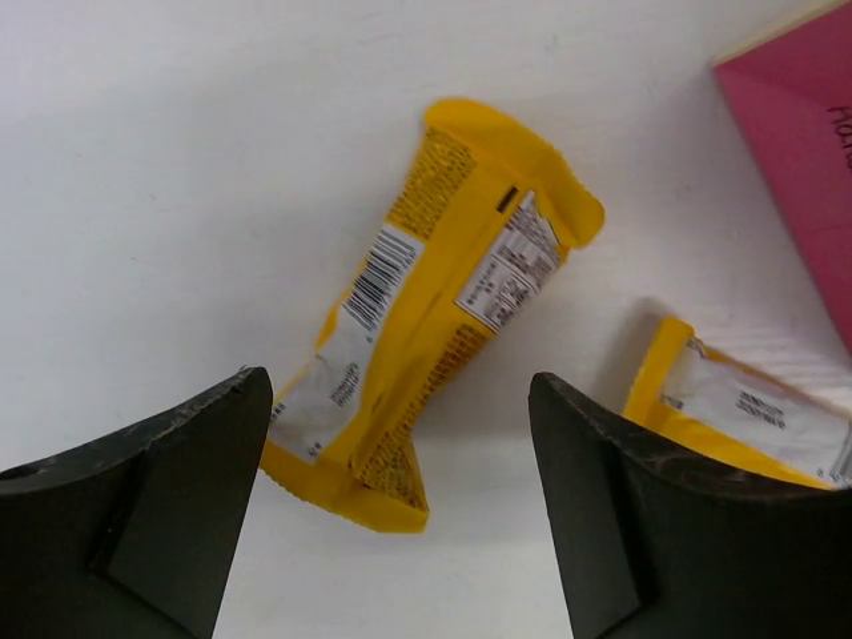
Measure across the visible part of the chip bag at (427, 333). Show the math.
Actual size ≈ 12.9 cm
Endpoints: (334, 512), (532, 133)
Apparent size = sqrt((532 - 334)^2 + (512 - 133)^2) = 428 px
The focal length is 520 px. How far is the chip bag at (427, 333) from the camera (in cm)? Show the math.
Distance = focal length * actual size / apparent size = 520 * 12.9 / 428 = 15.7 cm
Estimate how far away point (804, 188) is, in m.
0.142
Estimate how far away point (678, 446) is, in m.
0.091
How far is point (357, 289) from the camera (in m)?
0.163
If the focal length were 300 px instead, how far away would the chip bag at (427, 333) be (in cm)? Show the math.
Distance = focal length * actual size / apparent size = 300 * 12.9 / 428 = 9.0 cm
